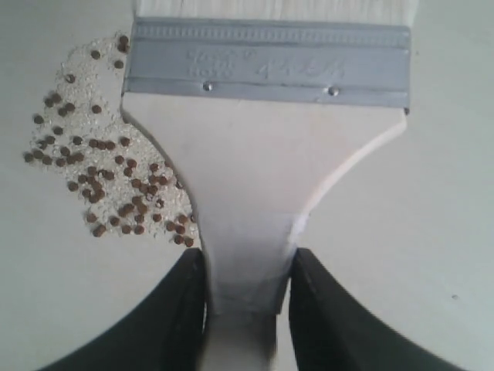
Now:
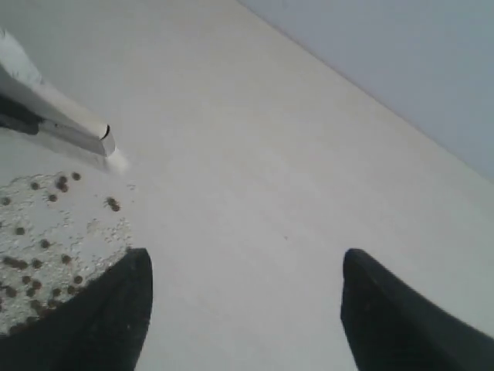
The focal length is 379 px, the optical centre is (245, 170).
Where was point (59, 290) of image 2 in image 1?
[156, 165]
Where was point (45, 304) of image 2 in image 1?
[146, 182]
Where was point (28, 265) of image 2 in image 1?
[116, 144]
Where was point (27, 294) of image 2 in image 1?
[125, 174]
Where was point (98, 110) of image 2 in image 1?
out of view
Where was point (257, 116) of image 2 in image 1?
out of view
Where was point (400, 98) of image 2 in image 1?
out of view
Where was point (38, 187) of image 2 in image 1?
[99, 55]
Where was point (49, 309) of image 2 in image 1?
[151, 186]
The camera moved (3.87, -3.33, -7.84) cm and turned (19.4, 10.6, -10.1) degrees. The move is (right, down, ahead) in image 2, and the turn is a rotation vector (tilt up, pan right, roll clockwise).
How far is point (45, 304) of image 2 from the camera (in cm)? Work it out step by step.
Match in image 1: (146, 182)
Lens distortion: small
Corrected for the turn = (146, 182) rotated by (-19.4, -10.6, 10.1) degrees = (43, 295)
Parallax in y = 295 - 304 = -9 px, too small to triangulate
Depth ≈ 37.1 cm
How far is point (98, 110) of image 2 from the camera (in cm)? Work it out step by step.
Match in image 1: out of view, so can't triangulate
Depth ≈ 46.2 cm
